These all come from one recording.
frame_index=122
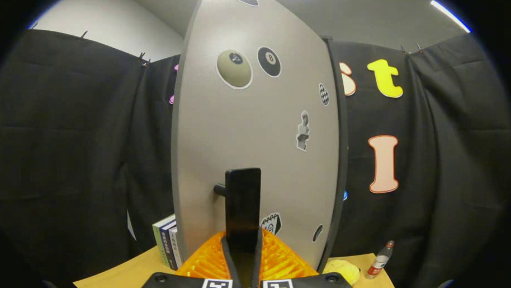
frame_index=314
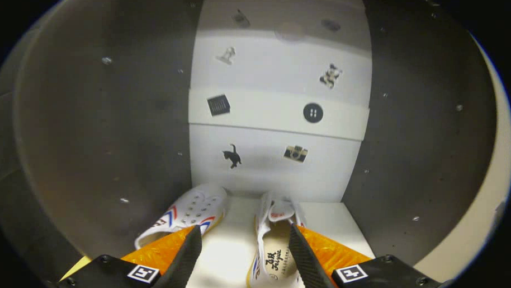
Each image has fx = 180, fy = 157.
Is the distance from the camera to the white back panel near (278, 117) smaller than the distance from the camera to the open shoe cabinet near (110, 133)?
No
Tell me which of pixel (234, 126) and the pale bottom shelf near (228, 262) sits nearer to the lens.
The pale bottom shelf near (228, 262)
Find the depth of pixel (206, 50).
29.4 centimeters
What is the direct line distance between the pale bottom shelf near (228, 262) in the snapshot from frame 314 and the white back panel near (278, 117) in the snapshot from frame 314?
27.8 centimeters
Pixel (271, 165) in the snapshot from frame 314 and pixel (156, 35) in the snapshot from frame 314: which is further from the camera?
Pixel (271, 165) in the snapshot from frame 314
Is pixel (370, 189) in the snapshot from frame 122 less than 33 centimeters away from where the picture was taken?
No
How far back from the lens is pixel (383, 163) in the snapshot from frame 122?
70.7 centimeters
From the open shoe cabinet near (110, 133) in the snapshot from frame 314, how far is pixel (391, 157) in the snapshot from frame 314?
36.7 centimeters
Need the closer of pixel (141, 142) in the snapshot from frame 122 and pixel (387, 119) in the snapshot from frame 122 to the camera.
Pixel (387, 119) in the snapshot from frame 122
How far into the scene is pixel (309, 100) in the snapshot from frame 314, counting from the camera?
31.3 centimeters
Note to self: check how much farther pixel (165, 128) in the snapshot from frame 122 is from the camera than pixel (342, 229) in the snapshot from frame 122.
12.7 centimeters
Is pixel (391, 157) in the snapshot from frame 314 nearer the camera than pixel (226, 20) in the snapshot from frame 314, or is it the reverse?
Pixel (391, 157) in the snapshot from frame 314
